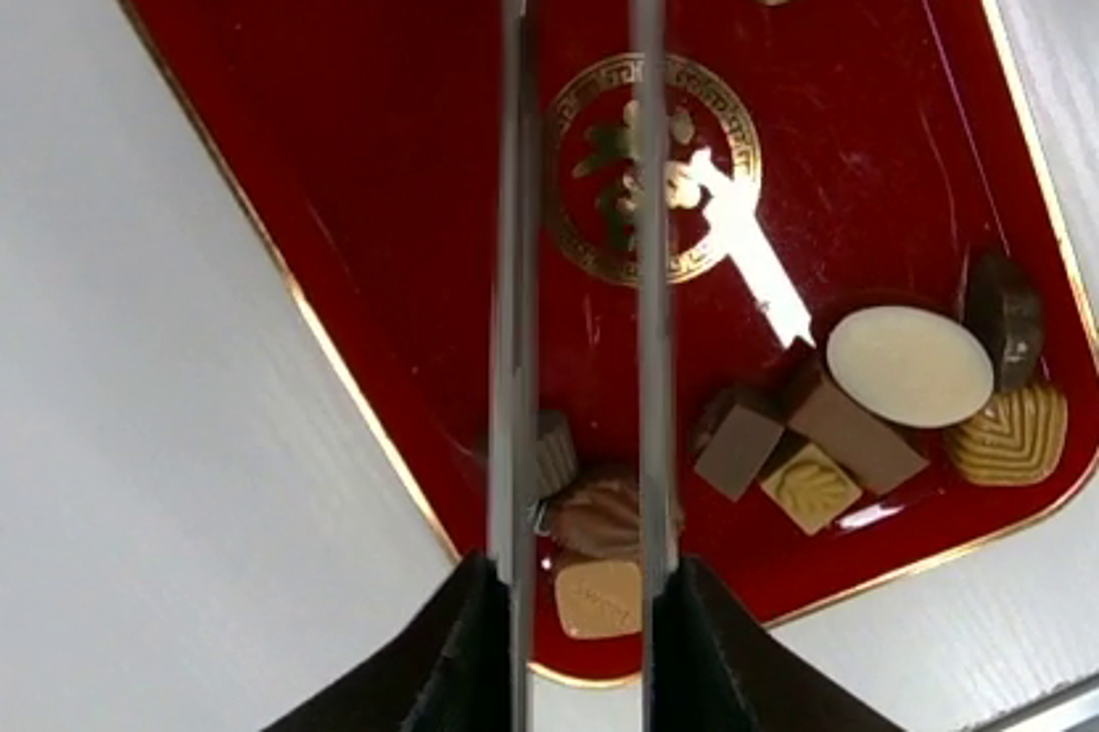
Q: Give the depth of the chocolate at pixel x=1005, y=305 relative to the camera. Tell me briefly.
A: The chocolate at pixel x=1005, y=305 sits 24 cm from the camera.
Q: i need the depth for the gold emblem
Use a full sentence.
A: The camera is separated from the gold emblem by 25 cm.
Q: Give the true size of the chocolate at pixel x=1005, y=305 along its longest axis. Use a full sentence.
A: The object referred to as the chocolate at pixel x=1005, y=305 is roughly 3 cm long.
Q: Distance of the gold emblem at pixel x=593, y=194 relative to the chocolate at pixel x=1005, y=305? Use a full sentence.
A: The segment joining the chocolate at pixel x=1005, y=305 and the gold emblem at pixel x=593, y=194 has a length of 10 cm.
